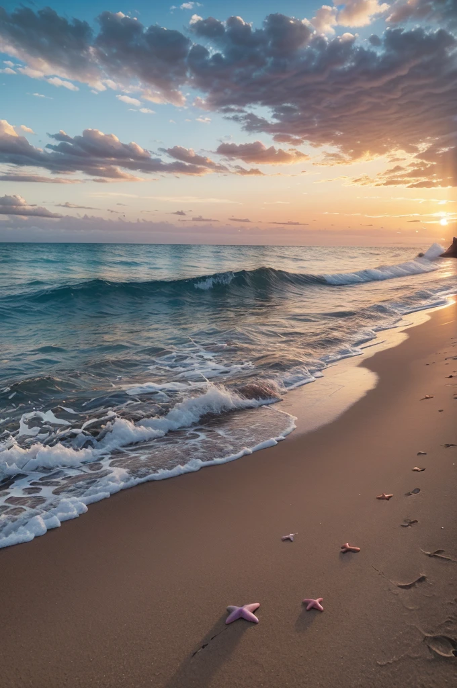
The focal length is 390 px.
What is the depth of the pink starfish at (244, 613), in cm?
290.4
